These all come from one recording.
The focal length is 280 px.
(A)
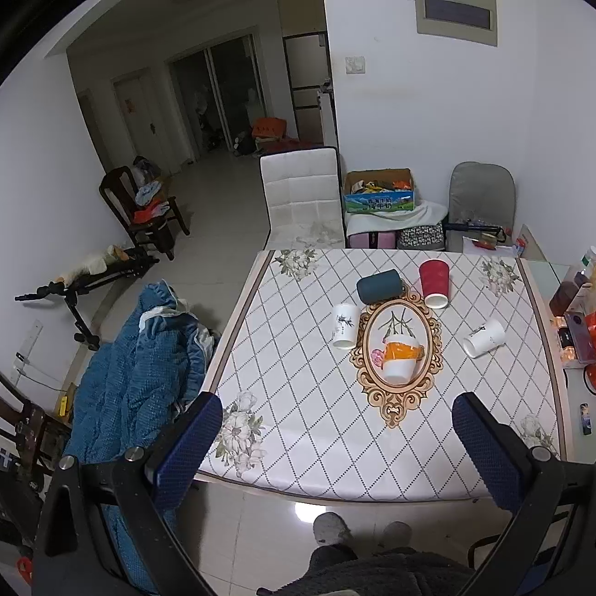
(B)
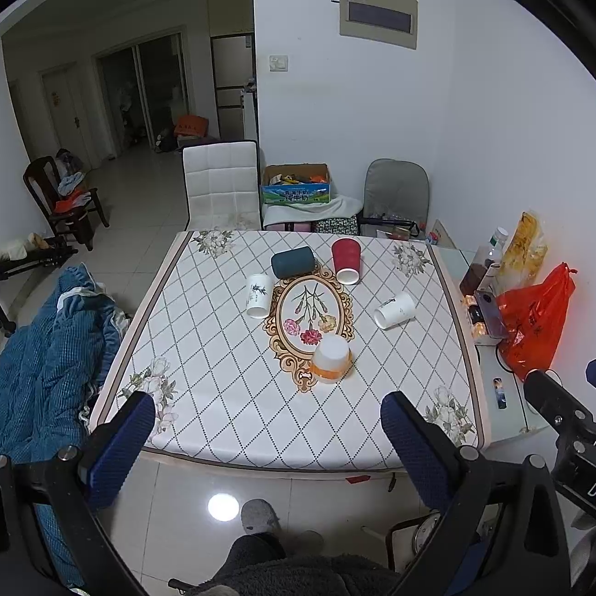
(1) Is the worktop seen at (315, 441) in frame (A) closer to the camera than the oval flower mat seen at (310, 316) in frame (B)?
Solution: yes
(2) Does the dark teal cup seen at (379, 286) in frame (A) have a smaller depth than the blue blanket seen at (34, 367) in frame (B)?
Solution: yes
